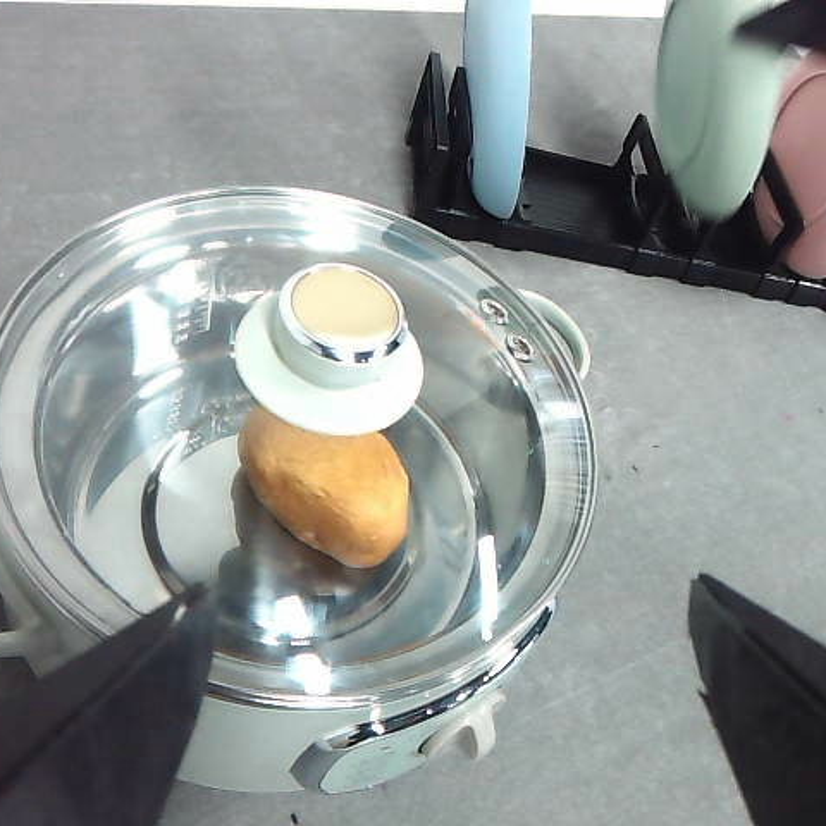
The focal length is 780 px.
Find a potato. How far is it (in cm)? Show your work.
Pixel: (332, 489)
Endpoints: (248, 475), (408, 509)
Span in pixels = √((408 − 248)² + (509 − 475)²) = 164 px
Actual span ≈ 7.5 cm
Depth = focal length × actual span ÷ span in pixels = 780 × 7.5 ÷ 164 = 35.7 cm
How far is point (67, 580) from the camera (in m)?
0.25
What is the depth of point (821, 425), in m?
0.63
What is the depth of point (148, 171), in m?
0.56
